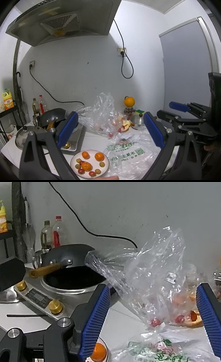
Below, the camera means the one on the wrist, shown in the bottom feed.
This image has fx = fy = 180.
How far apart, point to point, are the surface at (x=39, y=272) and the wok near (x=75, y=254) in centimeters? About 25.2 cm.
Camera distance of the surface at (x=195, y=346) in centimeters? About 37.7 cm.
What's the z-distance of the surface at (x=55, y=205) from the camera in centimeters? About 100.3 cm.
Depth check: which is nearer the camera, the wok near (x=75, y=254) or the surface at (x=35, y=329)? The surface at (x=35, y=329).
